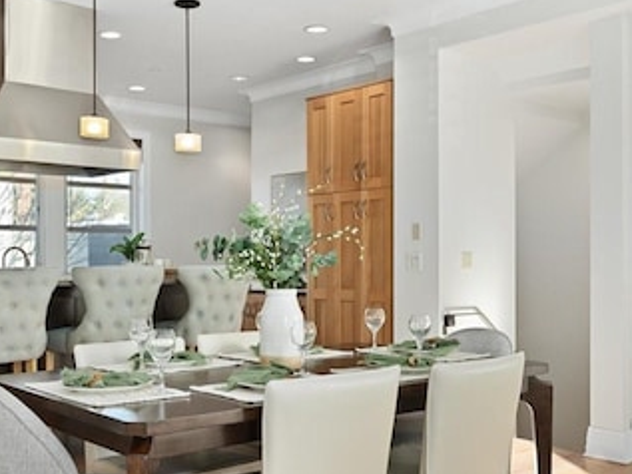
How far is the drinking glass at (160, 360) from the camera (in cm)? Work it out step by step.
Edges: (170, 329), (158, 384)
Actual size ≈ 16.1 cm
Size in the image = √((170 - 158)² + (384 - 329)²) = 56 px
Focal length ≈ 820 px
Distance = focal length · actual size / size in the image = 820 · 16.1 / 56 = 235.8 cm
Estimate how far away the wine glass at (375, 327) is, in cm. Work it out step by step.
Edges: (375, 306), (375, 347)
Actual size ≈ 14.6 cm
Size in the image = 347 - 306 = 41 px
Distance = focal length · actual size / size in the image = 820 · 14.6 / 41 = 292.0 cm
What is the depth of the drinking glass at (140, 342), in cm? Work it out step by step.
Edges: (140, 317), (140, 369)
Actual size ≈ 15.4 cm
Size in the image = 369 - 317 = 52 px
Distance = focal length · actual size / size in the image = 820 · 15.4 / 52 = 242.8 cm
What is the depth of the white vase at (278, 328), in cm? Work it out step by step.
Edges: (282, 289), (282, 365)
Actual size ≈ 24.9 cm
Size in the image = 365 - 289 = 76 px
Distance = focal length · actual size / size in the image = 820 · 24.9 / 76 = 268.7 cm
